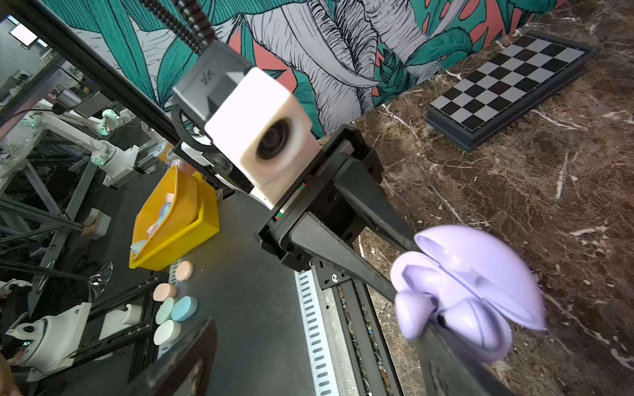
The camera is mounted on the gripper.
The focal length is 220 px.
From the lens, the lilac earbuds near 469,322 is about 81 millimetres away.
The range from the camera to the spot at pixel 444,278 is 93 millimetres.
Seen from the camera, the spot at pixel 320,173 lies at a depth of 149 millimetres.
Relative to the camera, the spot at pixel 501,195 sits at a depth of 376 millimetres.
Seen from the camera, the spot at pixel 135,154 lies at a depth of 1011 millimetres.
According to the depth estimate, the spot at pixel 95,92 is 553 millimetres from the camera.
